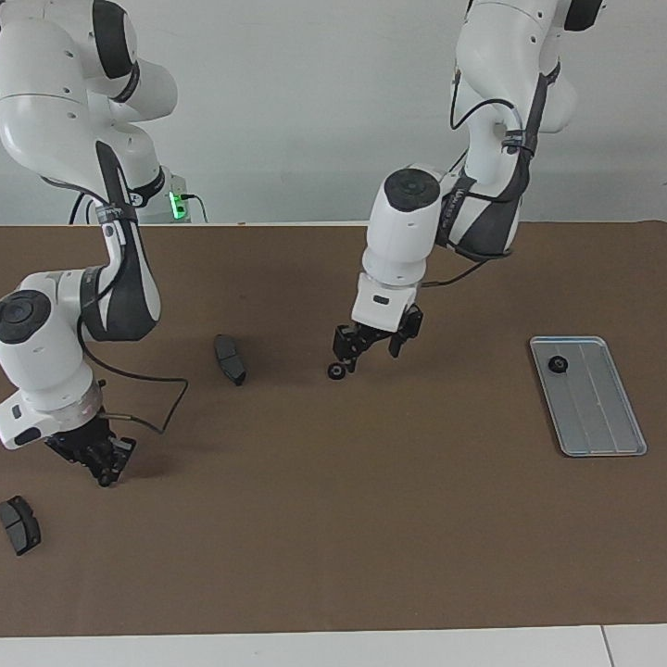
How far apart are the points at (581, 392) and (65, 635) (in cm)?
89.7
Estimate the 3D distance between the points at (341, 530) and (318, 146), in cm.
132.2
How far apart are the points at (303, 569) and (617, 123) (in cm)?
171.0
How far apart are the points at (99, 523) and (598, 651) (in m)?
0.732
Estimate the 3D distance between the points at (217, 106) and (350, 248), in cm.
78.1
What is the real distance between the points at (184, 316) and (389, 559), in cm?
57.8
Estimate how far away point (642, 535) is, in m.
0.866
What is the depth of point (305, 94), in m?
1.675
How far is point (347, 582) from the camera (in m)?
0.819
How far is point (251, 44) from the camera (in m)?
1.549
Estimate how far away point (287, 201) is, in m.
2.007
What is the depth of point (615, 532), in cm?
86.7
